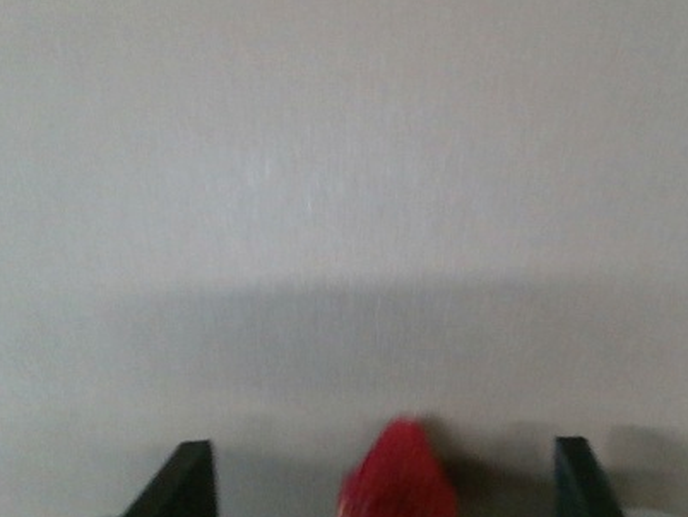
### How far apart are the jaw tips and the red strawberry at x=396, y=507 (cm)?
1.2cm.

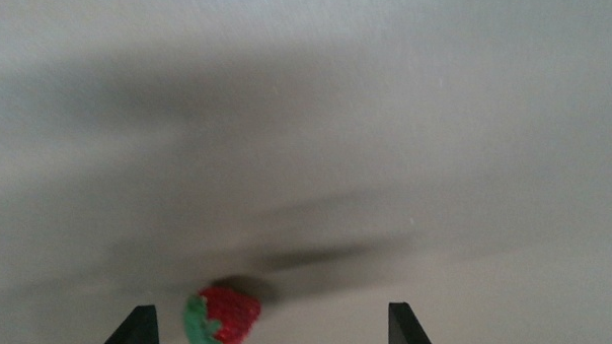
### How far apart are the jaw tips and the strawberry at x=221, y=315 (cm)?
3.1cm.

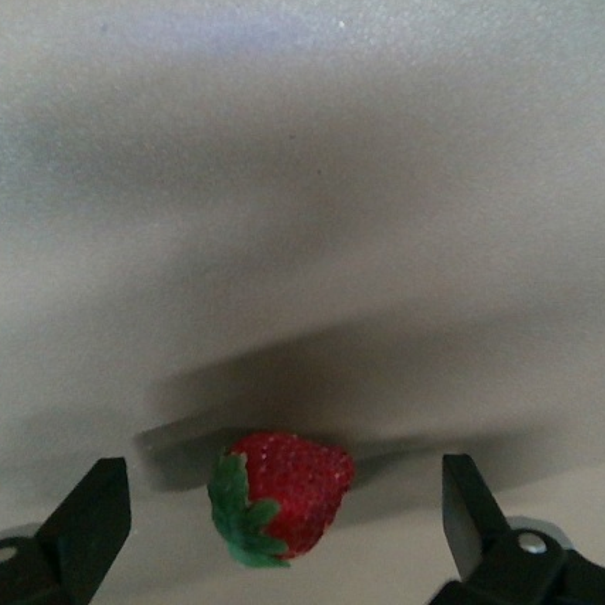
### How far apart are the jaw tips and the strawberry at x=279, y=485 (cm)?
3.4cm.

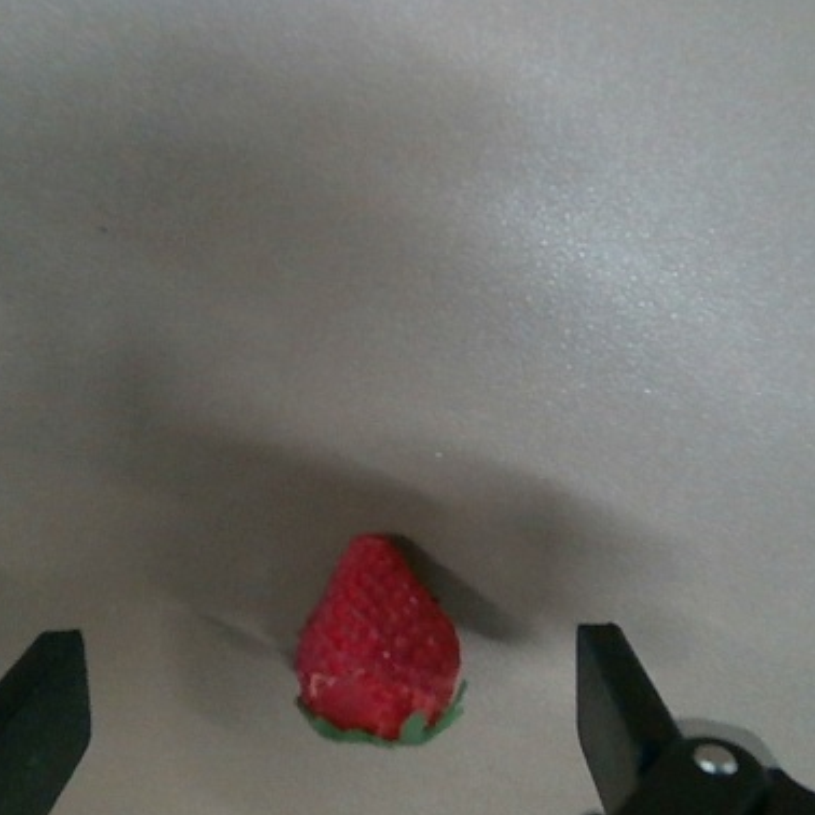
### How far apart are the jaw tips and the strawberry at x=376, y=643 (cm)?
2.0cm.

